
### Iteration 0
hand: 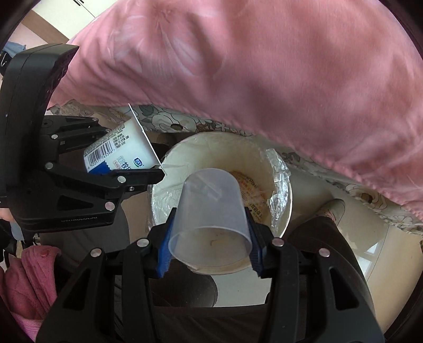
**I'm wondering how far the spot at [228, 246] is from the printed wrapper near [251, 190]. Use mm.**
415

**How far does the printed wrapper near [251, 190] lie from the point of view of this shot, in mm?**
503

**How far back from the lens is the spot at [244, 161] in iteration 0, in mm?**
378


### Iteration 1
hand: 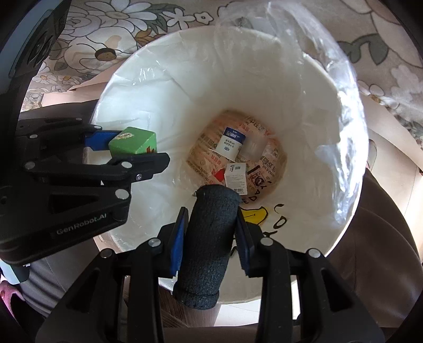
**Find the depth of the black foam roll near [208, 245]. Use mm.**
89


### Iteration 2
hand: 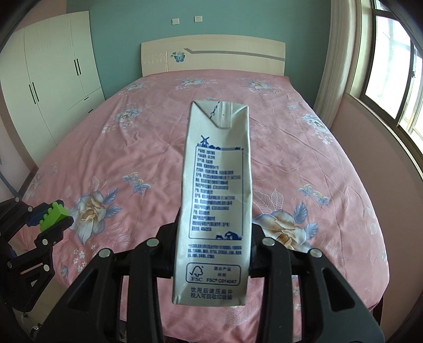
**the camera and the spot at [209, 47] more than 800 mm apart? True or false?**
true

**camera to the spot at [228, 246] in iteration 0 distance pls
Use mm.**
106

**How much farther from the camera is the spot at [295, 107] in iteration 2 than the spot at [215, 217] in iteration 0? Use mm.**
872

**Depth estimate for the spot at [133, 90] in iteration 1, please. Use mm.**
148

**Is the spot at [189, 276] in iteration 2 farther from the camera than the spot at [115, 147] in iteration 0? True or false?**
false

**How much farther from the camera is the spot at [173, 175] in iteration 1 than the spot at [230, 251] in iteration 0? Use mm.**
181

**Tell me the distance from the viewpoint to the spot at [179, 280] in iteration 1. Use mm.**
84

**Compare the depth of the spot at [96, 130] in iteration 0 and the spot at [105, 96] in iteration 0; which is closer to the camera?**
spot at [96, 130] in iteration 0

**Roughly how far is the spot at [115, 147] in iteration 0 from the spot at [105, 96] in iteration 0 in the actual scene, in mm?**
155

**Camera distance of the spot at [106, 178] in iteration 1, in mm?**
73

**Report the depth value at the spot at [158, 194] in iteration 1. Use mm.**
234

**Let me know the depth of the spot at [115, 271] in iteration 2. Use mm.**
61

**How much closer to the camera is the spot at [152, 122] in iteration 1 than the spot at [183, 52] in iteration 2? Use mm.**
1312

